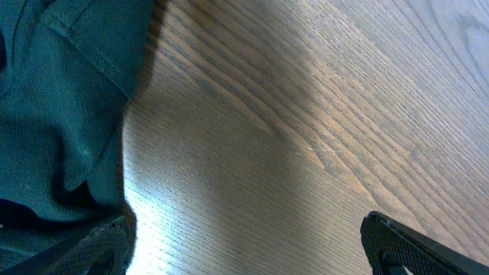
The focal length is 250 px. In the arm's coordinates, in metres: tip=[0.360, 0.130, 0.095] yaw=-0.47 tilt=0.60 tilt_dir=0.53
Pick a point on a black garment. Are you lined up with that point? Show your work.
Black garment: pixel (72, 40)
Going straight down, the gripper lands at: (198, 185)
Offset right in the picture ~ -0.074 m
Offset up in the picture ~ 0.084 m
Picture right, in the arm's axes = (cos(yaw), sin(yaw)) = (cos(-0.47), sin(-0.47)) = (0.892, -0.453)
Picture up, in the arm's axes = (-sin(yaw), cos(yaw)) = (0.453, 0.892)
Move = offset right * picture right + offset up * picture up = -0.074 * (0.892, -0.453) + 0.084 * (0.453, 0.892) = (-0.028, 0.108) m
Goal = tip + move = (0.360, 0.130) + (-0.028, 0.108) = (0.332, 0.238) m
Length of the move = sqrt((-0.028)**2 + 0.108**2) = 0.112 m
Lined up (within 0.02 m)? 0.112 >= 0.02, so no
